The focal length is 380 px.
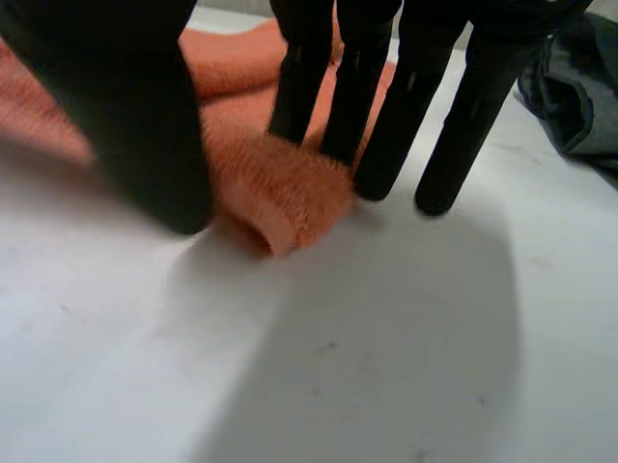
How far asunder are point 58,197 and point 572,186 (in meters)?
0.242

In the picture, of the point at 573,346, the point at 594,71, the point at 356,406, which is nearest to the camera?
the point at 356,406

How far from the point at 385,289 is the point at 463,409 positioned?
4.1cm

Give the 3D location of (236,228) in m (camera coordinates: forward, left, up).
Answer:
(0.140, 0.025, 0.000)

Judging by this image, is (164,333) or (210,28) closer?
(164,333)

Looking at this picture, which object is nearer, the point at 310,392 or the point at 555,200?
the point at 310,392

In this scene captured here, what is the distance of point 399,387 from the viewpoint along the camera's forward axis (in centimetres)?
9.6

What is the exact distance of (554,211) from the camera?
0.175 m

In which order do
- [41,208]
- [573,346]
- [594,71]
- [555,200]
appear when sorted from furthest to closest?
[594,71], [555,200], [41,208], [573,346]

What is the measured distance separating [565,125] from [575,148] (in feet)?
0.106

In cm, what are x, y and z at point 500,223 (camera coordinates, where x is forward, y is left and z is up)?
(16.3, -8.4, 0.2)

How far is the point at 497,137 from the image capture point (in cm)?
24.6

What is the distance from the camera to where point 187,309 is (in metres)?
0.109

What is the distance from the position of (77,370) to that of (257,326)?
0.045 metres

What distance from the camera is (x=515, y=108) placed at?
302mm

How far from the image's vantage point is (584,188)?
0.197 meters

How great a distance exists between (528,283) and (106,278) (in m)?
0.140

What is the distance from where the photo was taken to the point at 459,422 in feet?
0.296

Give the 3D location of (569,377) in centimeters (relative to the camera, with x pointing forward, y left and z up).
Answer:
(10.3, -7.2, -4.1)

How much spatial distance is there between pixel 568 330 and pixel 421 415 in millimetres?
61

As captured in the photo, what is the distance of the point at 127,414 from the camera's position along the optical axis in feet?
0.275

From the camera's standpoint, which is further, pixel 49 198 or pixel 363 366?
pixel 49 198

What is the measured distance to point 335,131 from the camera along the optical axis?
0.446ft
